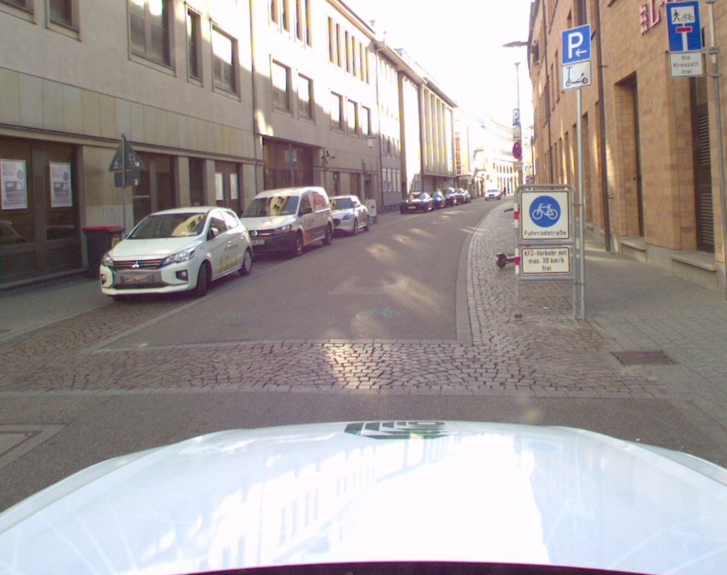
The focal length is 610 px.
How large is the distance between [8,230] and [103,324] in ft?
13.5

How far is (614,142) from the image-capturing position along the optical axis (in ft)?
40.7

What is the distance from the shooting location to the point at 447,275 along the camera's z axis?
11.1m

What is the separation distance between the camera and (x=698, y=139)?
9.11 m

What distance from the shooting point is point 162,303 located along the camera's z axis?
10.1 meters

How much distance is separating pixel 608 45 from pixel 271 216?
912 centimetres

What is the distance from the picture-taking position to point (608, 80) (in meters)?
12.6

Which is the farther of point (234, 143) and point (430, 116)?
point (430, 116)

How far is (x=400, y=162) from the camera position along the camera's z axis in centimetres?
4809

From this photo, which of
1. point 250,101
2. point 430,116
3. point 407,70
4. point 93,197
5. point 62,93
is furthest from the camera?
point 430,116

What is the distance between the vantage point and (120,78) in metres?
13.8

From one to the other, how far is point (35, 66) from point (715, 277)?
39.2 ft

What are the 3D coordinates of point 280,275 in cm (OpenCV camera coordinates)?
(-161, -29, 1226)

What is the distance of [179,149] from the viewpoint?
1679cm

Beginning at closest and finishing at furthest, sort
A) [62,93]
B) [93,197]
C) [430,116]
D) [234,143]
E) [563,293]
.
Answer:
[563,293] < [62,93] < [93,197] < [234,143] < [430,116]

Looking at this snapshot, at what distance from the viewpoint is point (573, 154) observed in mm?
20883

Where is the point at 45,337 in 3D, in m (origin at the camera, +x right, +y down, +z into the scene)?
(-3.99, 0.58, 8.09)

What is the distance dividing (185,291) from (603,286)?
6.64m

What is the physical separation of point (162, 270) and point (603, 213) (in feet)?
36.0

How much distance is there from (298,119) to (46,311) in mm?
18844

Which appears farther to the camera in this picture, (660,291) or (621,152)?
(621,152)

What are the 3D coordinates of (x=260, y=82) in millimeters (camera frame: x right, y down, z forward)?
(-3941, -7727, 22727)

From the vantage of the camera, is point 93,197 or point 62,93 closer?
point 62,93
